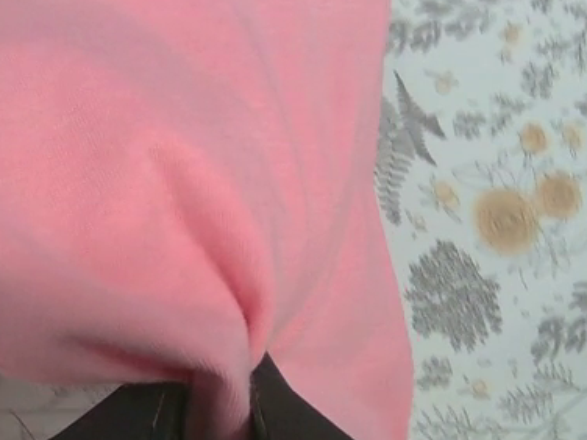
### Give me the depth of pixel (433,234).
14.5 inches

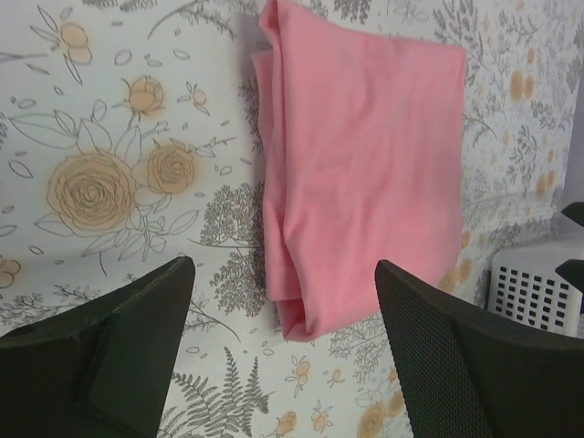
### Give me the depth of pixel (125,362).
3.5 inches

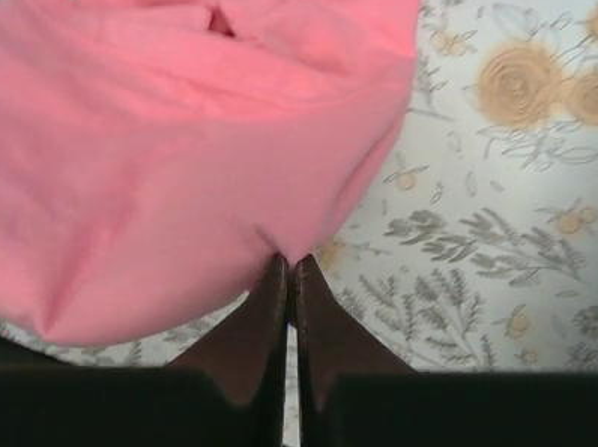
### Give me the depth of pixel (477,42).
12.1 inches

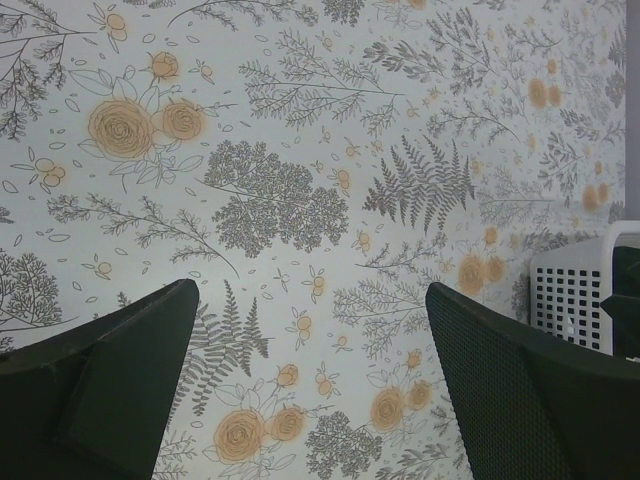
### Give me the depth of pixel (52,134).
9.5 inches

